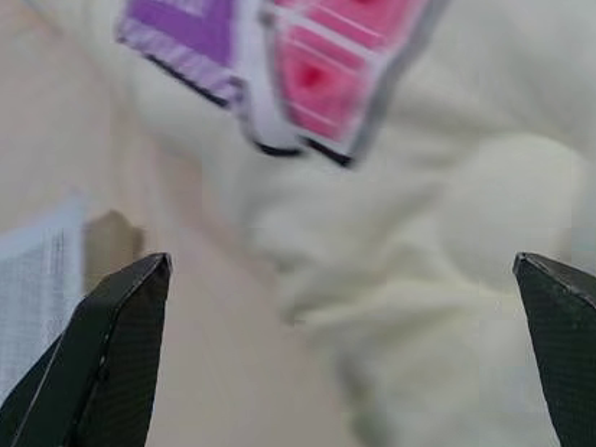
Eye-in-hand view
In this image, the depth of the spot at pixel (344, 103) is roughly 5.9 inches.
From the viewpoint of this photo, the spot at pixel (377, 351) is 6.1 inches away.
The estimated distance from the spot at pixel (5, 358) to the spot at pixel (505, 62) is 9.6 inches.
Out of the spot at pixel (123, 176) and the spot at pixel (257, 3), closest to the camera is the spot at pixel (257, 3).
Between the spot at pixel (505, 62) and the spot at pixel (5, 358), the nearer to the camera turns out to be the spot at pixel (505, 62).
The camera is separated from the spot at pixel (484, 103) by 5.1 inches.
